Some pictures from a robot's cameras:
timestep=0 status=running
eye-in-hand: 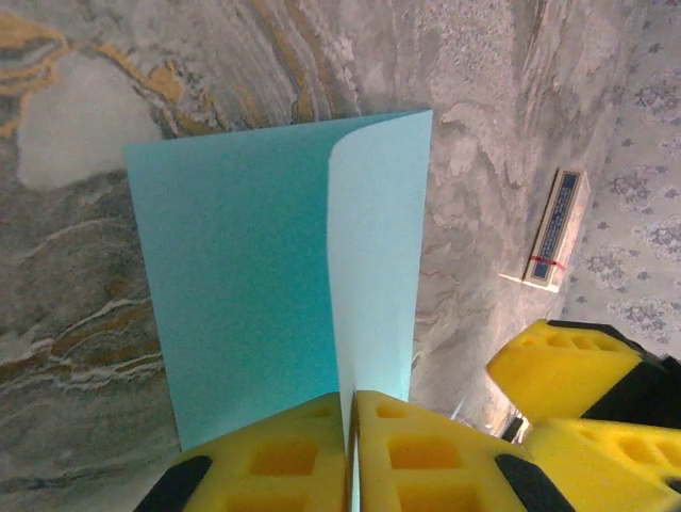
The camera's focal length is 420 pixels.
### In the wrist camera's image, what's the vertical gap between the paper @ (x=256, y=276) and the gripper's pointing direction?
Up by 3.2 centimetres

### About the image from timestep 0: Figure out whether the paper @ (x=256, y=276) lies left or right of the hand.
Left

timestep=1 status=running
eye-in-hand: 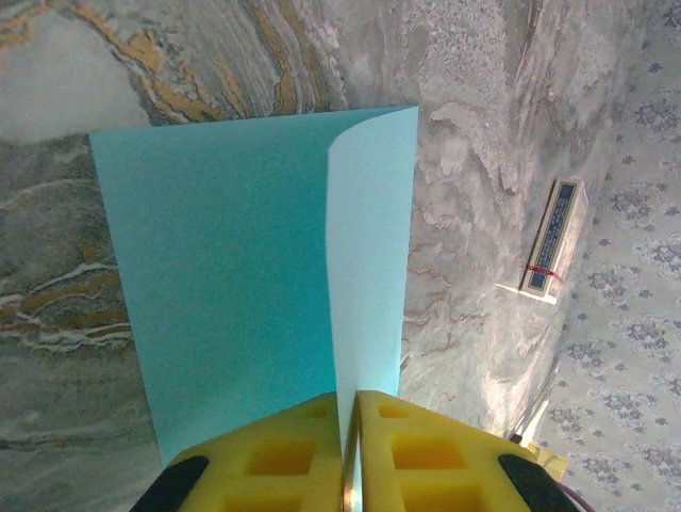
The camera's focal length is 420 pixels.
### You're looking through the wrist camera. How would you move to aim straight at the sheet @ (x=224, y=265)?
Left by 2.6 centimetres; up by 3.4 centimetres

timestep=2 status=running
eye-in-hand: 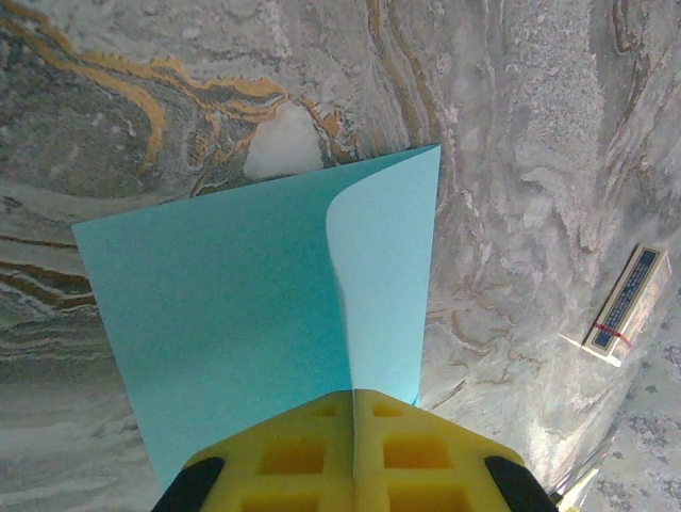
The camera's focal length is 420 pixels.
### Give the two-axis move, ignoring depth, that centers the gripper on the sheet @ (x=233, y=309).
Left by 2.8 centimetres; up by 1.8 centimetres

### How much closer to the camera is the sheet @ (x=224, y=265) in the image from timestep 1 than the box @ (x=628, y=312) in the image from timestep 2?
21.5 centimetres

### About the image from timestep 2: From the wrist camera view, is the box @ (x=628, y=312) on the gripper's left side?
No

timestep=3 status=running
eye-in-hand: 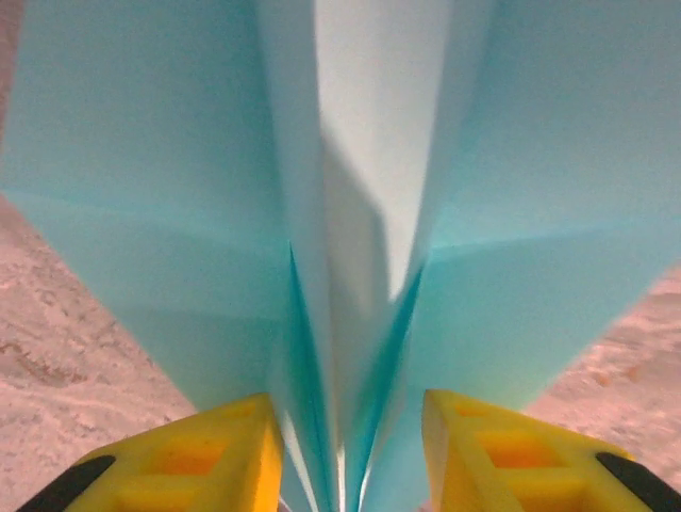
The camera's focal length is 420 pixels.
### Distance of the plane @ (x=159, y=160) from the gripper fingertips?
7.2 centimetres

